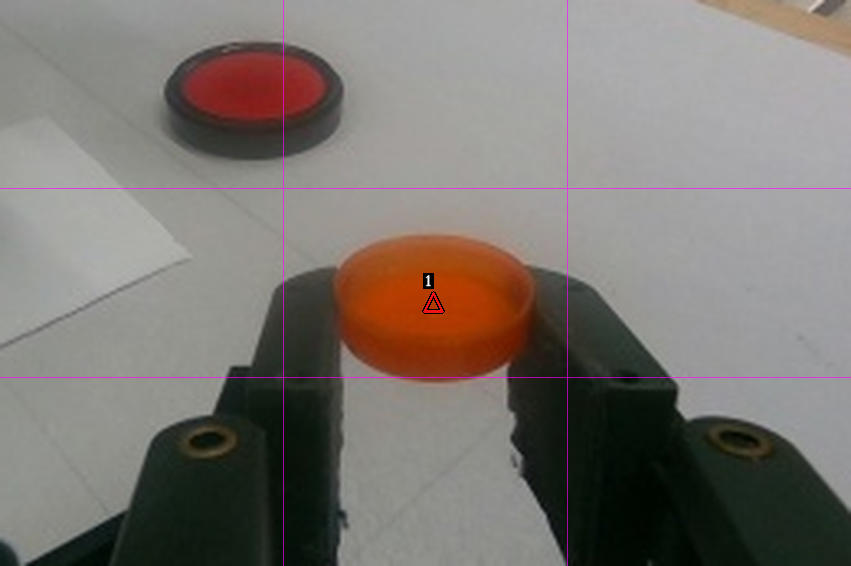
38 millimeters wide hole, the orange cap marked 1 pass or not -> Yes
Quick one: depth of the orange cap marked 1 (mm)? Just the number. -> 88
